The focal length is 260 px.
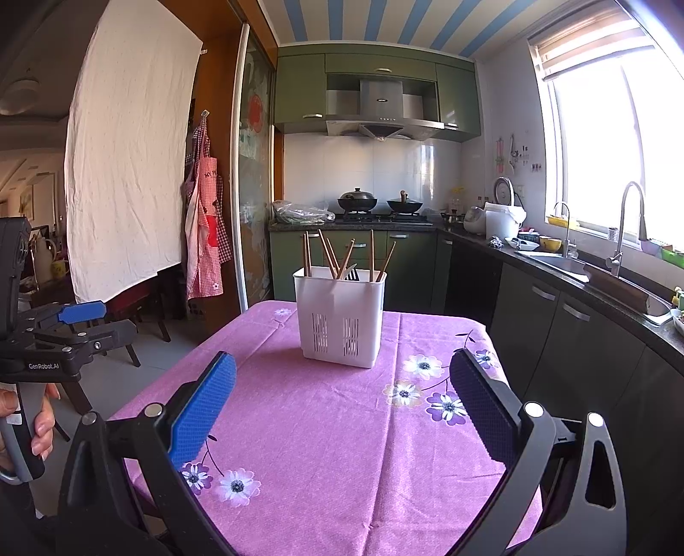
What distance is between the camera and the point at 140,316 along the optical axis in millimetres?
2011

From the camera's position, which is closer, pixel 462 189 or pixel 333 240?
pixel 333 240

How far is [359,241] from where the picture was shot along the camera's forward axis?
192.2 centimetres

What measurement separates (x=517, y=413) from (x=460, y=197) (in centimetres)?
257.7

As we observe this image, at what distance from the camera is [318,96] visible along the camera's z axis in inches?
67.24

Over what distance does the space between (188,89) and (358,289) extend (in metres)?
1.57

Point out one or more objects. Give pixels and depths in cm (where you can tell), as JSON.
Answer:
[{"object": "cloth", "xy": [342, 427], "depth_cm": 31.0}, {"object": "holder", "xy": [339, 316], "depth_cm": 41.4}, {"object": "chopsticks", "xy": [343, 262]}]

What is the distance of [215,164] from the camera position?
1.23 meters

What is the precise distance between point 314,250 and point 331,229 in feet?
0.67

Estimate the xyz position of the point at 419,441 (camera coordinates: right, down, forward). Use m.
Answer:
(0.100, 0.200, 0.277)

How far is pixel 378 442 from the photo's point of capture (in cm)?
28.3

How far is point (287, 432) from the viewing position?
29.7 cm

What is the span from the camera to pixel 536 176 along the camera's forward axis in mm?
1290

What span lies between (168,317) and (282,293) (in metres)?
1.19

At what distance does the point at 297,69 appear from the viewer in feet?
5.31

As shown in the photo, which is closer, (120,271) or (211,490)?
(211,490)

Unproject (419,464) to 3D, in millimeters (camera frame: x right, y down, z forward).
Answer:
(93, 212, 244)

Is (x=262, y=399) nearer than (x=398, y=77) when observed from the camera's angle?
Yes
